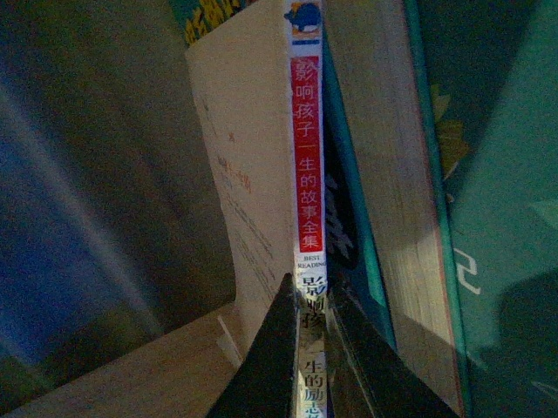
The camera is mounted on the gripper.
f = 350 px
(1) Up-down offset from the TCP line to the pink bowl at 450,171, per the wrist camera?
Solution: Can't see any pink bowl.
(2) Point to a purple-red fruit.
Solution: Not in the image.
